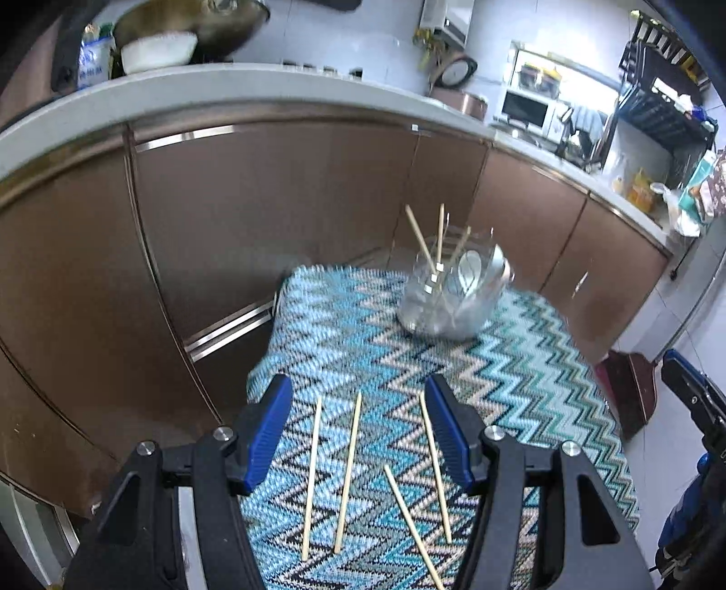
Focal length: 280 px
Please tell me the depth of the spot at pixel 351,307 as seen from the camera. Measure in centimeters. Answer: 44.6 cm from the camera.
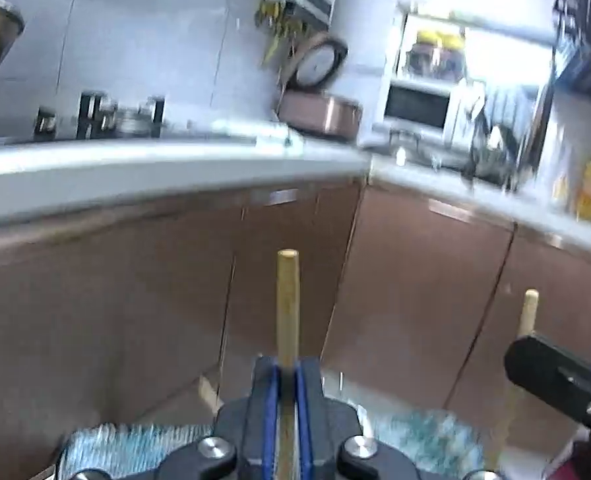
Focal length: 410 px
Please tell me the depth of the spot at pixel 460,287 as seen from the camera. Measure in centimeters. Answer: 106.3 cm from the camera.
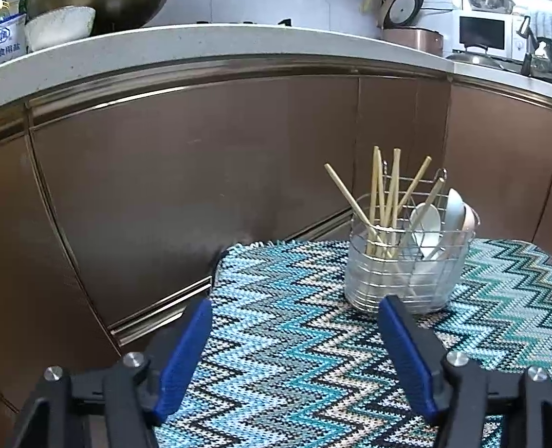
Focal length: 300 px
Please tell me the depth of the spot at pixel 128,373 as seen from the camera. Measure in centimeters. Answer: 7.1 cm from the camera.
